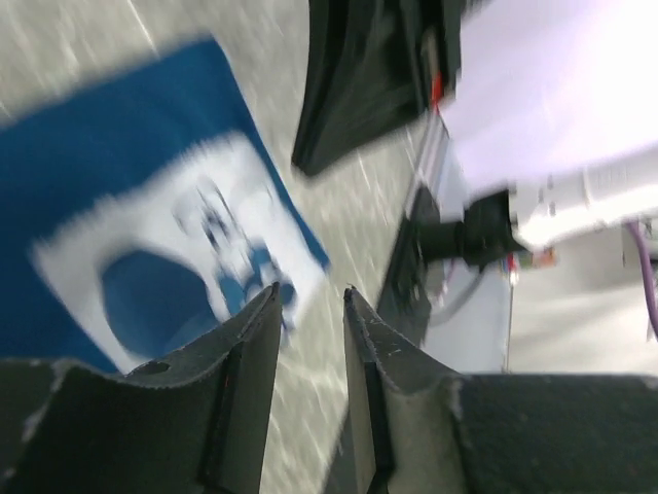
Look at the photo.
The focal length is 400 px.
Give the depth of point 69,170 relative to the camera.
Estimated at 0.202 m.
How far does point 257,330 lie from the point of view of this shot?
Depth: 0.100 m.
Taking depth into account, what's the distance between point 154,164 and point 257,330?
Around 0.181 m, point to point.
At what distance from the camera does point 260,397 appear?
It's about 0.102 m away.
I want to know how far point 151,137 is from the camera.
I'd estimate 0.243 m.
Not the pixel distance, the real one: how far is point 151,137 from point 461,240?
Roughly 0.394 m.
